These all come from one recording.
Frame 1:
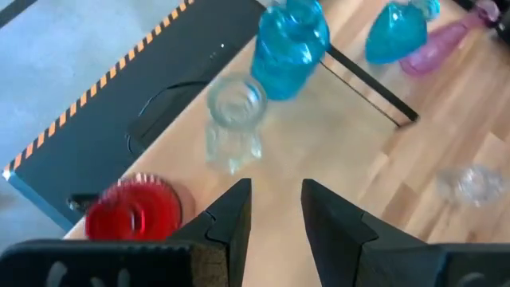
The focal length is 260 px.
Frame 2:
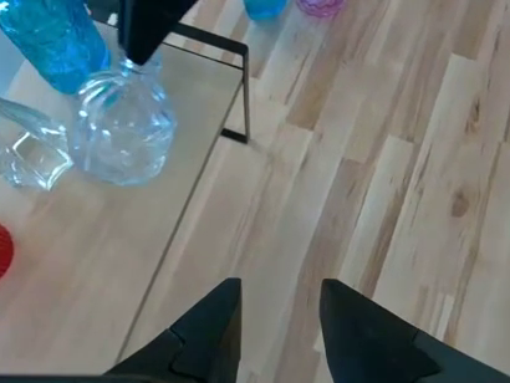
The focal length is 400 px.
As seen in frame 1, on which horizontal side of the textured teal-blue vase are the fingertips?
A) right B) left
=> B
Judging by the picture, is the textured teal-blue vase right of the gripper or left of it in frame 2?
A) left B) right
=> A
